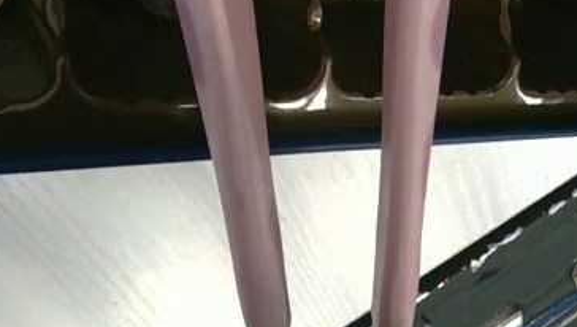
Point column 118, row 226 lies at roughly 7.1 in from the camera.
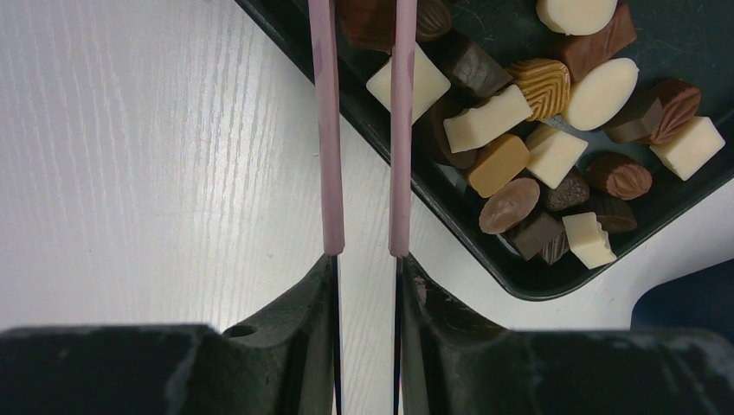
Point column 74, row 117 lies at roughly 6.1 in from the camera.
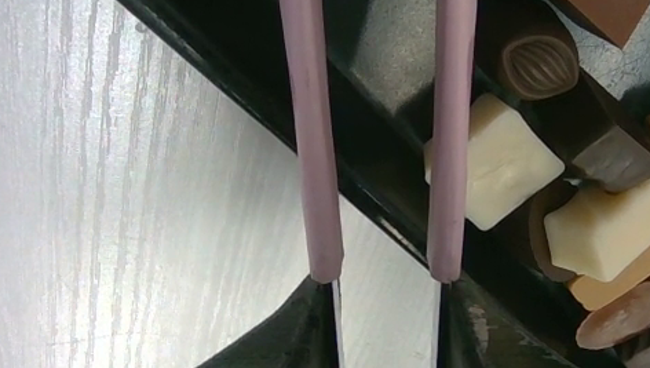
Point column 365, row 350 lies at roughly 8.0 in from the camera.
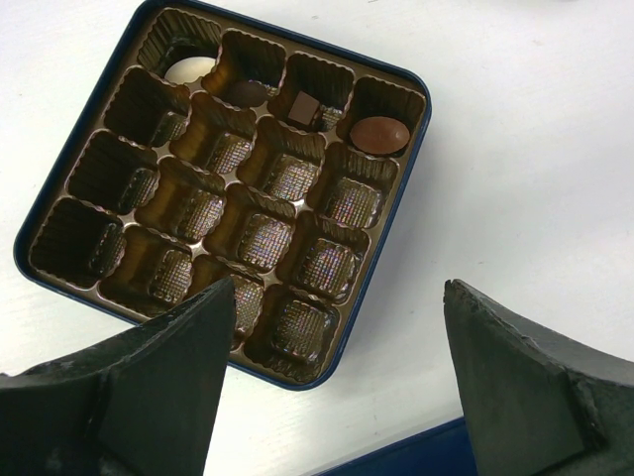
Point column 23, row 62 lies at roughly 12.8 in from the camera.
